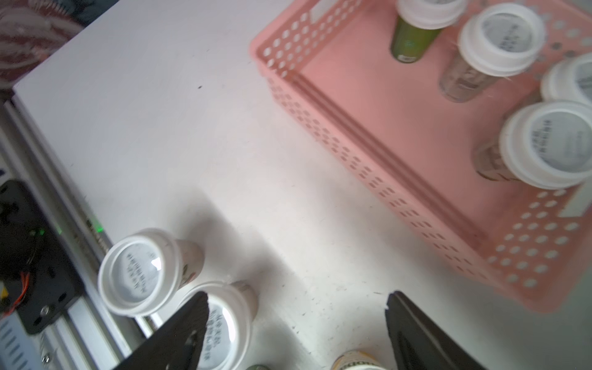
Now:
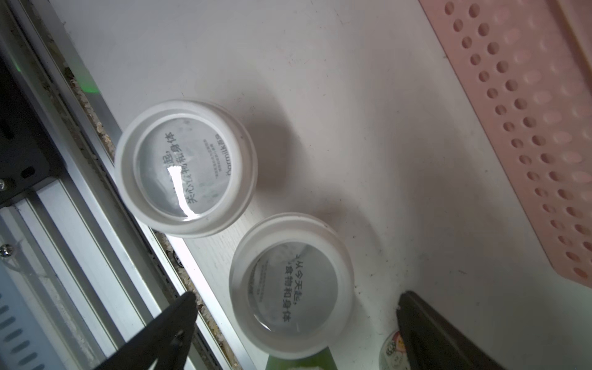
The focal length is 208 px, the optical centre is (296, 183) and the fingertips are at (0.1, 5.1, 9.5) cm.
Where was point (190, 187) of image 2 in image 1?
[143, 283]
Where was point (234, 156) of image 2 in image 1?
[160, 259]
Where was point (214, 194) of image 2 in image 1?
[155, 283]
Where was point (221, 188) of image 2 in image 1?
[159, 278]
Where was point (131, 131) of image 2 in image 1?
[107, 257]
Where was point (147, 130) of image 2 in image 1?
[116, 255]
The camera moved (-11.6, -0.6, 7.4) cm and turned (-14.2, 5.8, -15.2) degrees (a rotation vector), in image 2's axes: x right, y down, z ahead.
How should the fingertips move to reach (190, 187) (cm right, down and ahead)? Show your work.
In image 1: (143, 283)
Lens distortion: small
Without the rotation = (143, 283) rotated by (14.2, -5.8, 15.2) degrees = (104, 186)
Parallax in x = 104 - 190 = -86 px
Pixels from centre = 104 - 296 = -192 px
Depth = (focal length * move right - pixels from centre * move ahead) / parallax = (208 * (-11.6) - (-192) * 7.4) / (-86) = (-2412.8 - (-1420.8)) / (-86) = -992 / (-86) = 11.5 cm
Right of the camera = (x - centre x) * depth / focal length = (190 - 296) * 11.5 / 208 = -5.9 cm
Down from the camera = (y - centre y) * depth / focal length = (187 - 183) * 11.5 / 208 = 0.2 cm
Offset = (right, down, depth) - fingertips = (-5.9, 0.2, 11.5) - (0.1, 5.1, 9.5) = (-6.0, -4.9, 2.0) cm
Would the fingertips close on that exact spot? no
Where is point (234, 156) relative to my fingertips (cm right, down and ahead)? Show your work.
In image 1: (160, 259)
Lens distortion: small
Without the rotation = (160, 259) rotated by (14.2, -5.8, 15.2) degrees = (125, 167)
Parallax in x = 125 - 234 = -109 px
Pixels from centre = 125 - 296 = -171 px
Depth = (focal length * move right - pixels from centre * move ahead) / parallax = (208 * (-11.6) - (-171) * 7.4) / (-109) = (-2412.8 - (-1265.4)) / (-109) = -1147.4 / (-109) = 10.5 cm
Right of the camera = (x - centre x) * depth / focal length = (234 - 296) * 10.5 / 208 = -3.1 cm
Down from the camera = (y - centre y) * depth / focal length = (156 - 183) * 10.5 / 208 = -1.4 cm
Offset = (right, down, depth) - fingertips = (-3.1, -1.4, 10.5) - (0.1, 5.1, 9.5) = (-3.2, -6.5, 1.0) cm
Would the fingertips close on that exact spot? no
